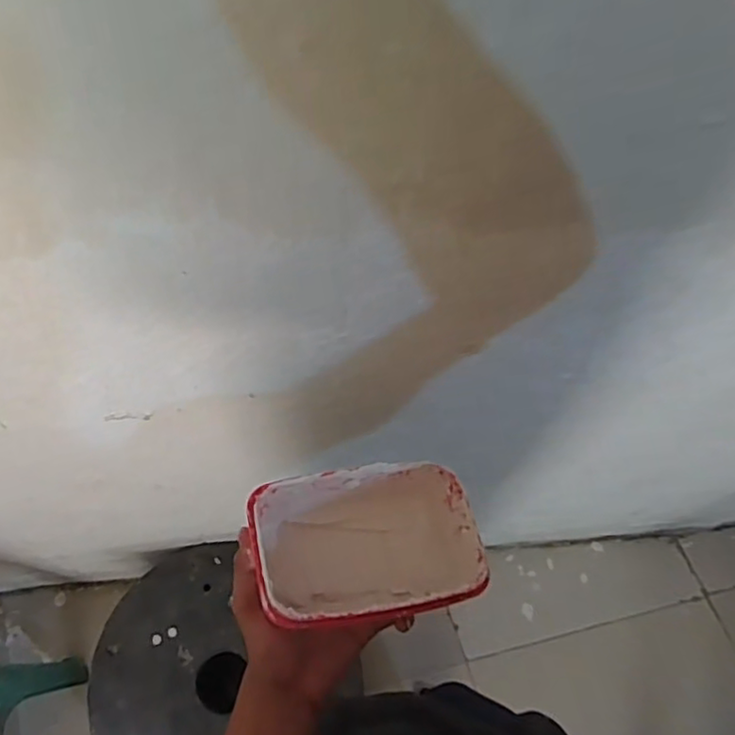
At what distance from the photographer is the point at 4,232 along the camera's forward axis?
38.0 cm

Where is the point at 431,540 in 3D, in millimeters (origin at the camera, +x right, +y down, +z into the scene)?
(46, 133, 503)

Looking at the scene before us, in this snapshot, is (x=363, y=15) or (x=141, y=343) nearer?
(x=363, y=15)

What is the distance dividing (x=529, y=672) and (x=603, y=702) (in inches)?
6.24

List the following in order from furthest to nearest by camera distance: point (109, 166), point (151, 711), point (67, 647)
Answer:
point (67, 647)
point (151, 711)
point (109, 166)

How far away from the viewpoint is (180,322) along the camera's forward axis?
20.06 inches

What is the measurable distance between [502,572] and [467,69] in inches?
56.55

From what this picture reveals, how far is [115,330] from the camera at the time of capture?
0.50 metres

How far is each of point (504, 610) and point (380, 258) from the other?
1.31 meters

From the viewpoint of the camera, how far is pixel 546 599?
5.181 ft

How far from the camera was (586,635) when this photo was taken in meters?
1.58

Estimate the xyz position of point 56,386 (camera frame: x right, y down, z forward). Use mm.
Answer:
(-297, 18, 562)

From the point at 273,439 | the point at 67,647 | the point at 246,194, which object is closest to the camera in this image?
the point at 246,194

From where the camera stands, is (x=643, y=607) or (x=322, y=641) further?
(x=643, y=607)

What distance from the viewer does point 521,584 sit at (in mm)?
1590

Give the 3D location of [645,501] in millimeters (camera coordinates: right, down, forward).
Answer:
(569, 281, 1451)

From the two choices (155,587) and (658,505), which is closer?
(155,587)

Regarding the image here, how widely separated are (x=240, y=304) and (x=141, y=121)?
0.656 ft

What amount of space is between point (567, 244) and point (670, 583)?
4.704 feet

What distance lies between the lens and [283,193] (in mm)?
397

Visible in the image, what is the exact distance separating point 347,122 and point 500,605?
1.44 meters

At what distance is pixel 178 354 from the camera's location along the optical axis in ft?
1.81

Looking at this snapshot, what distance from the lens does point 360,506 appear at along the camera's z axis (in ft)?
1.70
